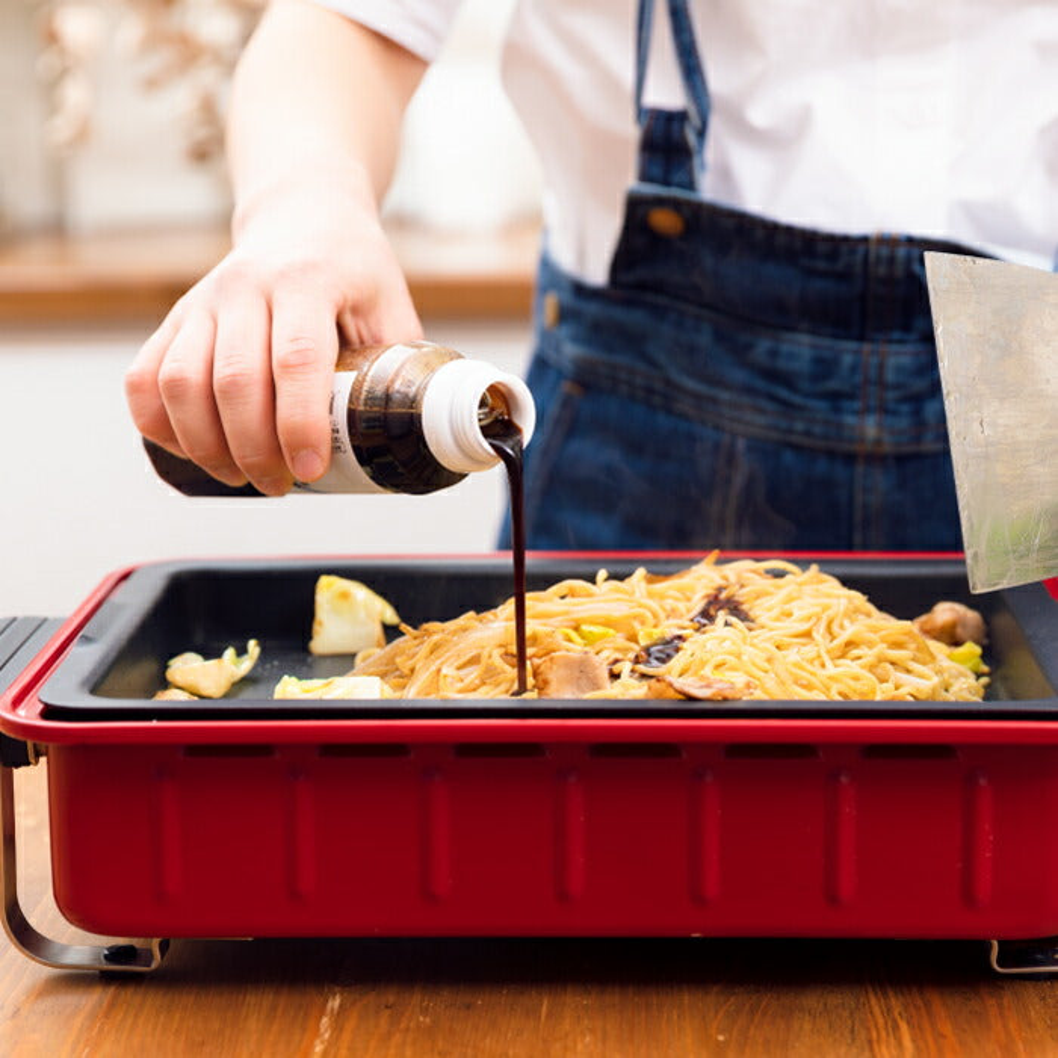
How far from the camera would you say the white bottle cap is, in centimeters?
About 92.2 cm.

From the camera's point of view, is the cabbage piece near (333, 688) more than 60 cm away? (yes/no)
Yes.

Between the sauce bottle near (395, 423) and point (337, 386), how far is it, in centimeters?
About 2.8 cm.

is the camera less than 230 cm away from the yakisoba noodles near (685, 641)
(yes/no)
Yes.

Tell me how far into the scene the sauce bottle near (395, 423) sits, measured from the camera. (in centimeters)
About 93.4 cm.

